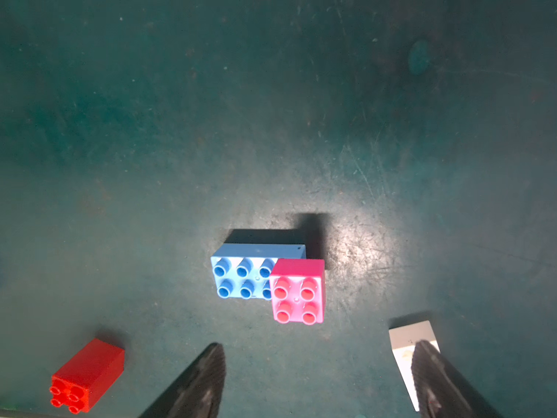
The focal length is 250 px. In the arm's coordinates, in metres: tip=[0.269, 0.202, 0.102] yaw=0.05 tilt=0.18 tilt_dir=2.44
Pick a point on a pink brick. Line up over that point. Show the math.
Pink brick: pixel (298, 291)
Spot straight below the gripper: (324, 273)
Gap right in the image ≈ -0.015 m
Gap up in the image ≈ -0.009 m
Image right, in the arm's axes = (cos(yaw), sin(yaw)) = (cos(0.05), sin(0.05)) = (0.999, 0.050)
Image up, in the arm's axes = (-sin(yaw), cos(yaw)) = (-0.050, 0.999)
Move = gap right × image right + gap up × image up = -0.015 × (0.999, 0.050) + (-0.009) × (-0.050, 0.999) = (-0.015, -0.010) m
Target = tip + move = (0.269, 0.202) + (-0.015, -0.010) = (0.254, 0.192) m
Length of the move = √((-0.015)² + (-0.010)²) = 0.018 m
Lined up before the move (within 0.02 m)? 0.018 < 0.02, so yes
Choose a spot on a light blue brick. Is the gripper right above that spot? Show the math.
Light blue brick: pixel (243, 275)
Spot straight below the gripper: (324, 273)
Gap right in the image ≈ -0.057 m
Gap up in the image ≈ -0.011 m
Image right, in the arm's axes = (cos(yaw), sin(yaw)) = (cos(0.05), sin(0.05)) = (0.999, 0.050)
Image up, in the arm's axes = (-sin(yaw), cos(yaw)) = (-0.050, 0.999)
Move = gap right × image right + gap up × image up = -0.057 × (0.999, 0.050) + (-0.011) × (-0.050, 0.999) = (-0.056, -0.014) m
Target = tip + move = (0.269, 0.202) + (-0.056, -0.014) = (0.213, 0.188) m
Length of the move = √((-0.056)² + (-0.014)²) = 0.058 m
Lined up (within 0.02 m)? 0.058 ≥ 0.02, so no
